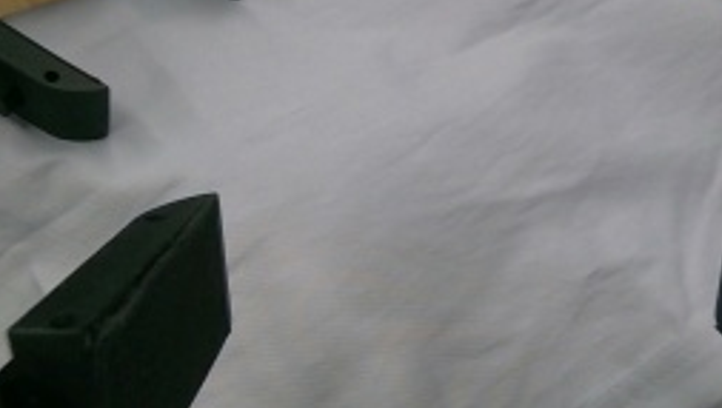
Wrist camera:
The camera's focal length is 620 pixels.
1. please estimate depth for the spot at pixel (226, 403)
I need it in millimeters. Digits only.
138
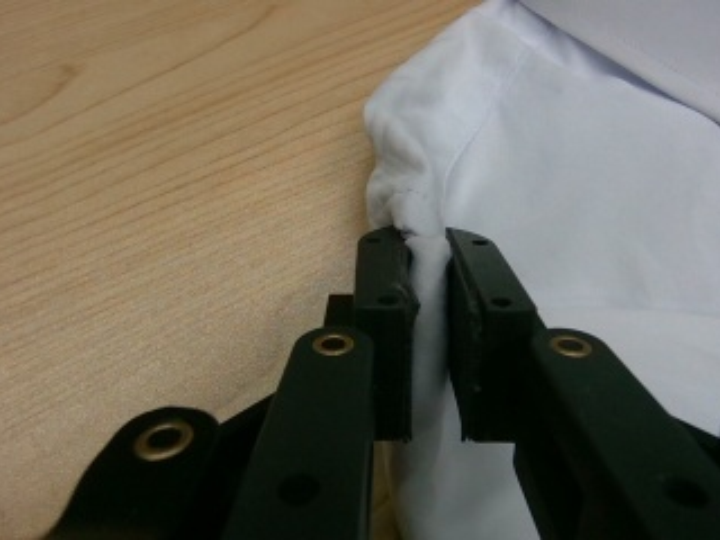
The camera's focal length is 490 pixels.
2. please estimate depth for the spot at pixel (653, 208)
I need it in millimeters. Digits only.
114
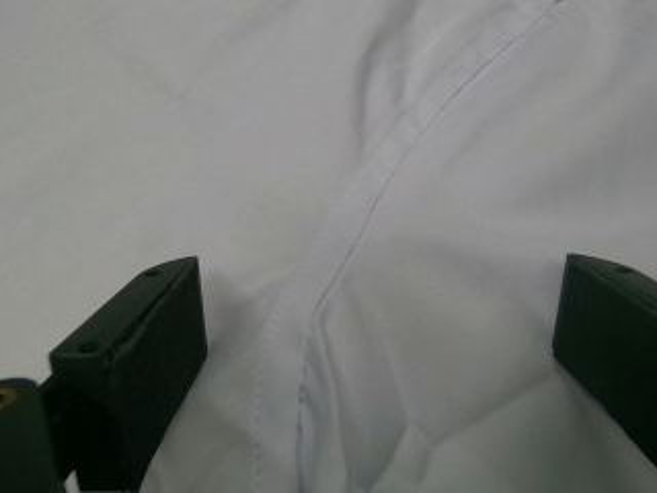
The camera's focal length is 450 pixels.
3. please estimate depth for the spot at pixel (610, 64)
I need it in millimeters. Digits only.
136
